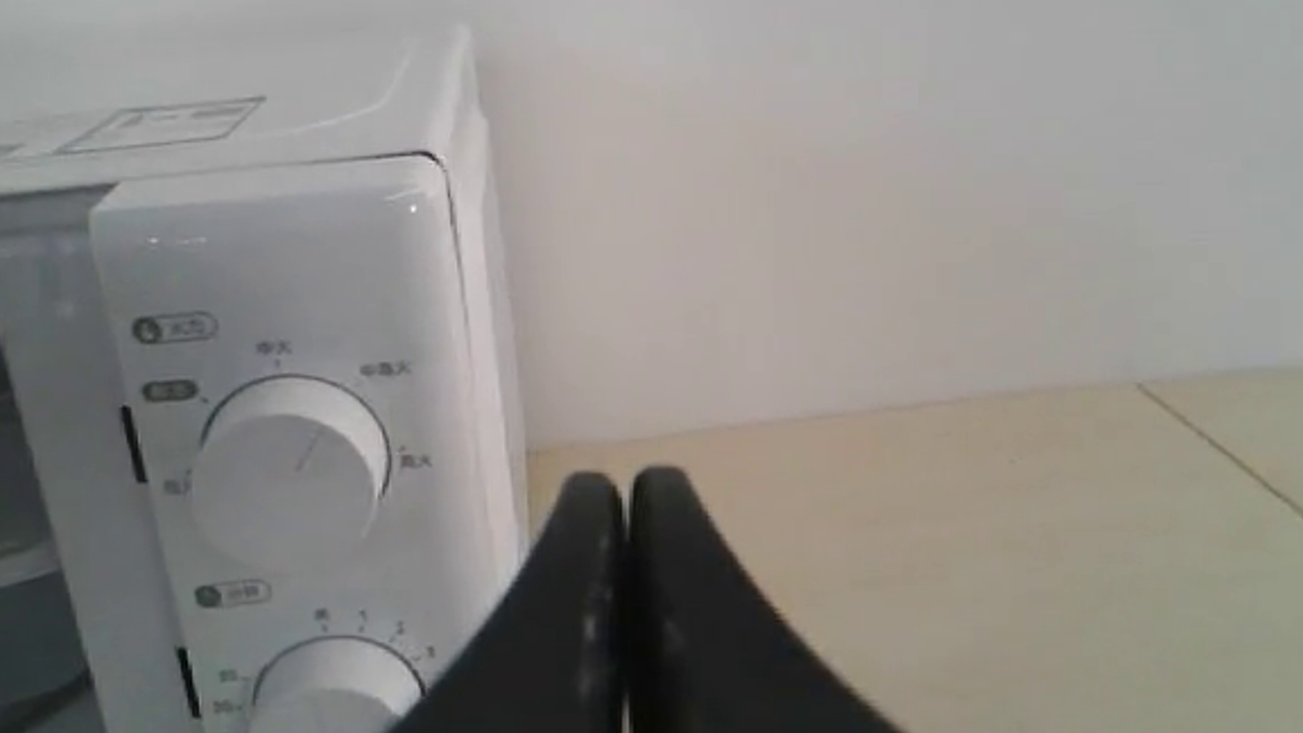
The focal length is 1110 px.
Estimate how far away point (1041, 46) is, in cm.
59.2
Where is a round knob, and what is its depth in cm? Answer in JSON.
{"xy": [290, 473], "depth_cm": 26.2}
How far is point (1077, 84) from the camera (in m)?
0.602
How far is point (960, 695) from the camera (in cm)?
43.7
